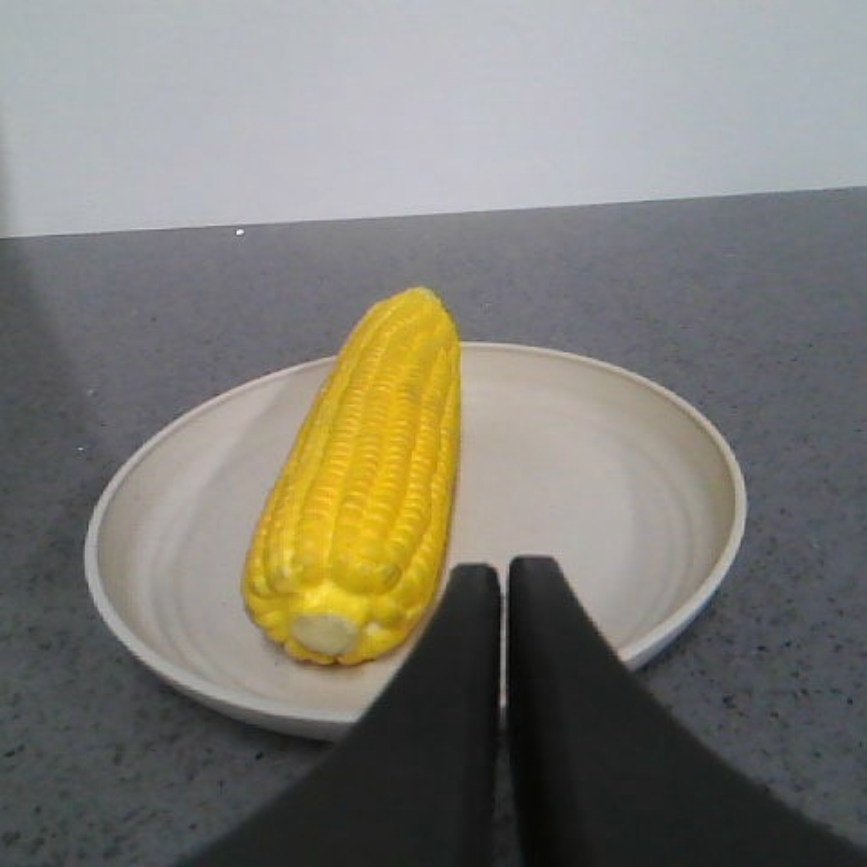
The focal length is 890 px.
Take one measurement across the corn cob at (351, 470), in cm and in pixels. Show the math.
Real span ≈ 4.8 cm
Opposite edges: (291, 451), (450, 501)
Span in the image = √((450 − 291)² + (501 − 451)²) = 167 px
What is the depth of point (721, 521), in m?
0.257
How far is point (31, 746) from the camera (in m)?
0.209
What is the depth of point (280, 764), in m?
0.203
